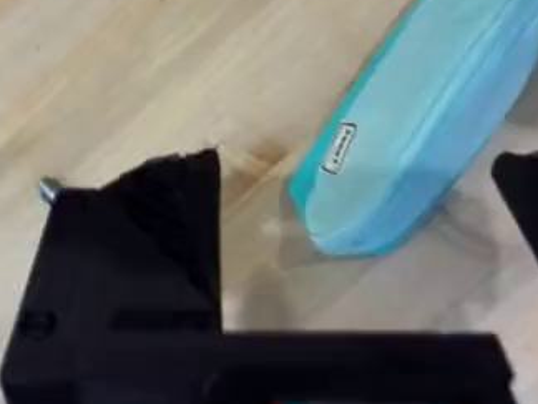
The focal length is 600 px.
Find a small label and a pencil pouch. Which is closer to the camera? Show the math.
Small label: pixel (346, 137), depth ≈ 36.7 cm
Pencil pouch: pixel (434, 92), depth ≈ 32.8 cm
Compare the depths: 32.8 < 36.7
Closer: pencil pouch
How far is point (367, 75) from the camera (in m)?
0.387
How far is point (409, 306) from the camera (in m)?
0.385
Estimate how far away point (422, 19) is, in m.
0.369
